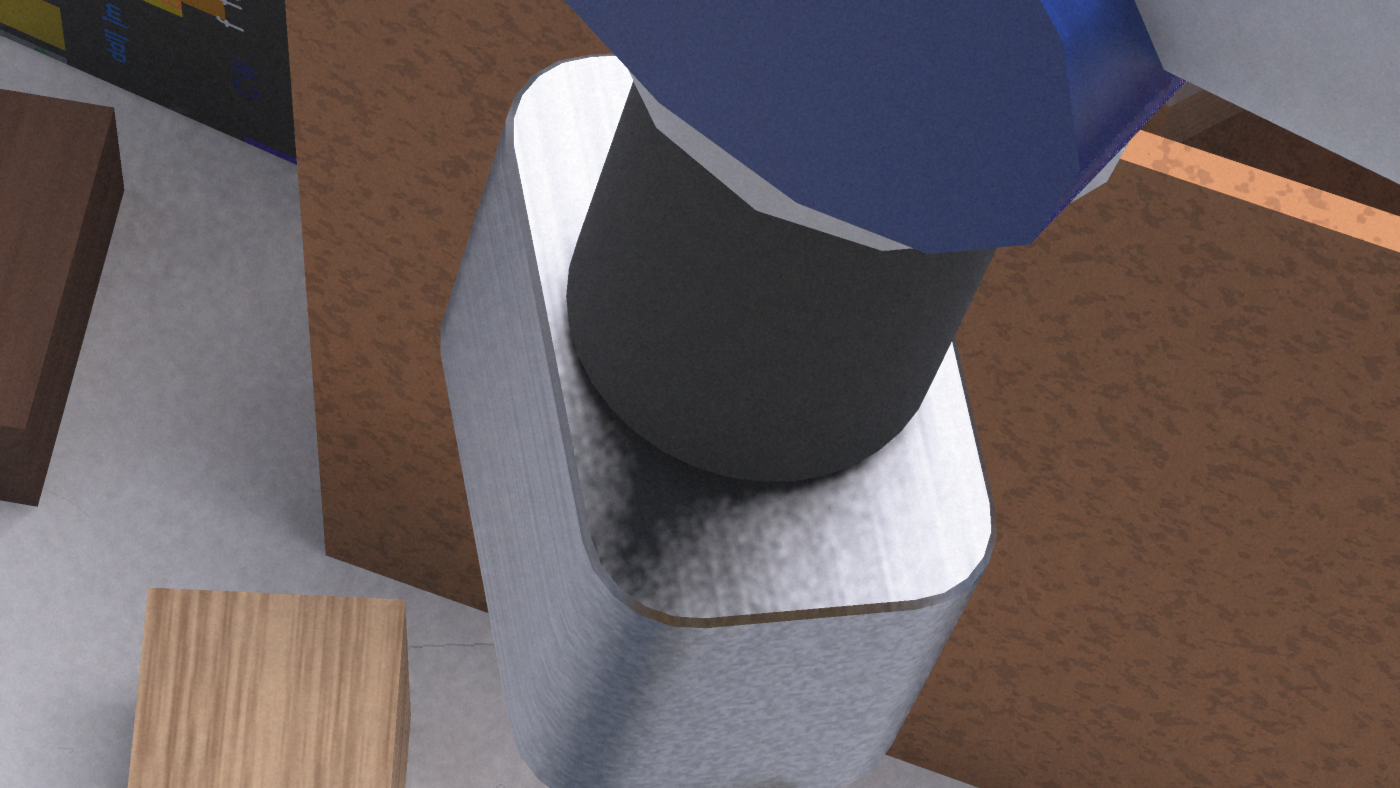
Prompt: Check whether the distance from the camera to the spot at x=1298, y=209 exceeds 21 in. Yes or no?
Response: Yes.

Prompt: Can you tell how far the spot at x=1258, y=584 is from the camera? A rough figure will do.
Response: The camera is 36 in from the spot at x=1258, y=584.

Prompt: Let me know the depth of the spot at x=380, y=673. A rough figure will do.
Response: I'd say 39 in.

